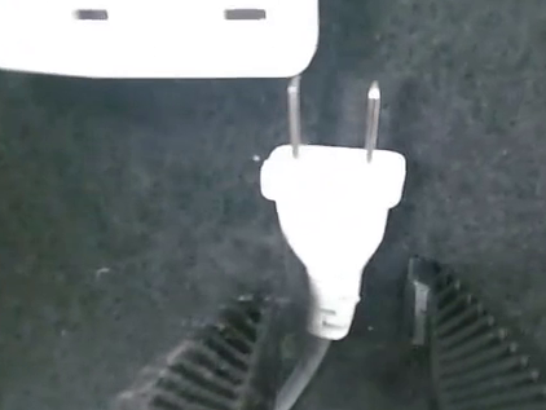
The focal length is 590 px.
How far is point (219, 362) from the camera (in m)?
0.10
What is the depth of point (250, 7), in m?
0.08
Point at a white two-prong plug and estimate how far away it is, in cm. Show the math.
Position in the image: (333, 195)
Edges: (261, 181), (385, 222)
Size in pixels = sqrt((385 - 261)^2 + (222 - 181)^2) = 131 px
Physical size ≈ 2.3 cm
Distance from the camera = focal length * physical size / size in pixels = 590 * 2.3 / 131 = 10.4 cm
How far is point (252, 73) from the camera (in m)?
0.09
